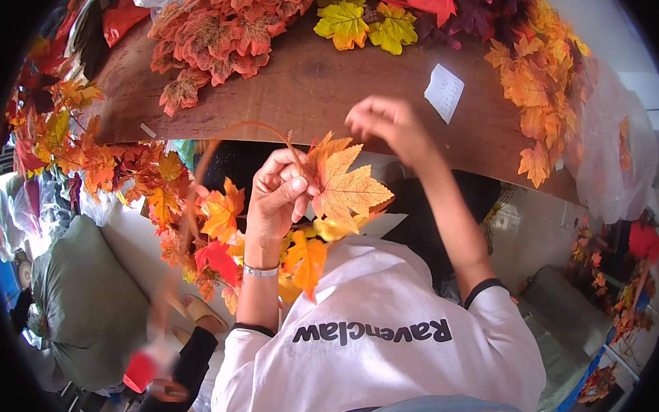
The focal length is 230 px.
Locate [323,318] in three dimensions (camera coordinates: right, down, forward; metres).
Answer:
(-0.007, 0.131, 0.240)

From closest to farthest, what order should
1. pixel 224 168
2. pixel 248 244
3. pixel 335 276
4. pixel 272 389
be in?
pixel 272 389 < pixel 248 244 < pixel 224 168 < pixel 335 276

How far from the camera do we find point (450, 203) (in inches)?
11.19

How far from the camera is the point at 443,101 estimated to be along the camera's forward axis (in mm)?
327

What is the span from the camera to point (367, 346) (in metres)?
0.20

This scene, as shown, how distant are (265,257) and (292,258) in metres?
0.05

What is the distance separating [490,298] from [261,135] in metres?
0.41

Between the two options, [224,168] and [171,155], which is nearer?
[224,168]

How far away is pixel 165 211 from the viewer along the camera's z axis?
451 mm

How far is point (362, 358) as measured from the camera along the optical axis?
19.2cm

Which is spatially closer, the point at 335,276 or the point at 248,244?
the point at 248,244

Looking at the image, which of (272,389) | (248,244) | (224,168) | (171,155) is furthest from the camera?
(171,155)

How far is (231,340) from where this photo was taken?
28.8 cm

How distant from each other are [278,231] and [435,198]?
224 millimetres

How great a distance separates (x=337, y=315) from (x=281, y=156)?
19.0 centimetres

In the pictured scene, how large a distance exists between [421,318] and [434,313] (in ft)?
0.06

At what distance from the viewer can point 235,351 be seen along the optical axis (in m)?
0.25

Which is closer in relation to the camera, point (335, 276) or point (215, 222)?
point (215, 222)

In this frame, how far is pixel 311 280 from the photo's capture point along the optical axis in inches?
11.09

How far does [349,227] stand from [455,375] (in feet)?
0.63

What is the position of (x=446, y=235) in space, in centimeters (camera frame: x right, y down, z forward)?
(18.8, 4.7, 32.7)

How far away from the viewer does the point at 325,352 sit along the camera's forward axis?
0.667 ft

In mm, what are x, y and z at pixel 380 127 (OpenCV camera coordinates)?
(61, -95, 256)
